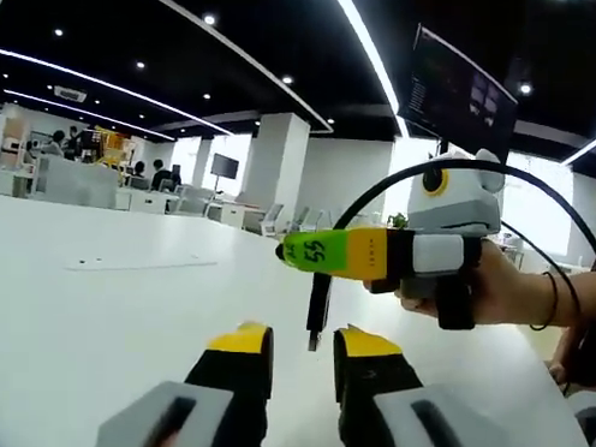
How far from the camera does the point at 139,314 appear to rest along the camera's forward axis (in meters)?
0.211

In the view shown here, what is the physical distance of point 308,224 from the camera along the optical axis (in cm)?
466.9

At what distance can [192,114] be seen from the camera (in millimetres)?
5346

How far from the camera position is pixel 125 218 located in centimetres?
68.6

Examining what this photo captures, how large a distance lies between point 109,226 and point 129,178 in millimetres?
3887

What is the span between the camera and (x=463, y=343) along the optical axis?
25.5 centimetres

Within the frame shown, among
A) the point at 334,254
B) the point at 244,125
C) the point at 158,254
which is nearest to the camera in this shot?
the point at 334,254

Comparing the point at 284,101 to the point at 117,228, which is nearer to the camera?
the point at 117,228

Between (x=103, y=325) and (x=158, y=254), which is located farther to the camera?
(x=158, y=254)

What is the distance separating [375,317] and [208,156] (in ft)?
19.611

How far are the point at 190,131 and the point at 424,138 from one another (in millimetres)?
5349

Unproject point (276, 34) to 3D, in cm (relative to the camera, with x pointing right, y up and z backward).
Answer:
(-26.6, 232.4, -249.1)

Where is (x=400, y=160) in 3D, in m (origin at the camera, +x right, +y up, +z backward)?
(1.965, 1.181, -4.460)

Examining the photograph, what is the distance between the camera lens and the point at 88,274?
0.794ft

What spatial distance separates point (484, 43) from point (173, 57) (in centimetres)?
426.5

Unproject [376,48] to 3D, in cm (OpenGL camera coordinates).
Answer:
(76.1, 166.2, -192.6)

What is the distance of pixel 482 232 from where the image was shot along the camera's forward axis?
15.6 cm

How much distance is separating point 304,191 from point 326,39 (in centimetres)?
356.0

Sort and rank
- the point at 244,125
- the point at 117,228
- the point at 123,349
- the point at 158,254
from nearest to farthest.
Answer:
the point at 123,349 < the point at 158,254 < the point at 117,228 < the point at 244,125

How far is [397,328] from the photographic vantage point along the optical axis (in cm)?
30.4

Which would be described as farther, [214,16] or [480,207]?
[214,16]

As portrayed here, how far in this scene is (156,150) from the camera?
5737mm

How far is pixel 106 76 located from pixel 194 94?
204.7 centimetres
